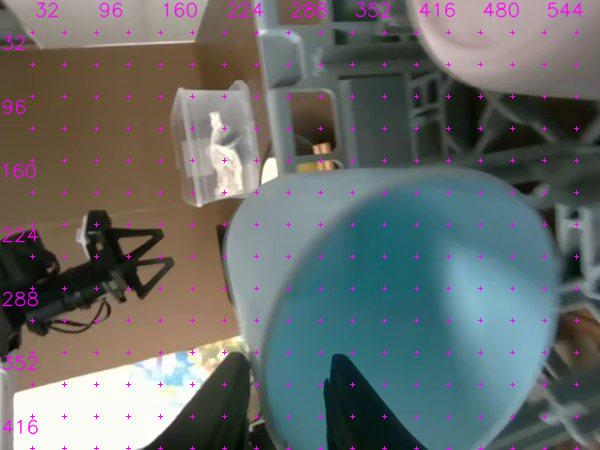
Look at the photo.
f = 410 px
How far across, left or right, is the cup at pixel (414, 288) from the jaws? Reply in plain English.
Roughly 4.5 cm to the right for the cup at pixel (414, 288).
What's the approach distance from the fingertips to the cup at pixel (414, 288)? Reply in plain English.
Still 4.8 cm.
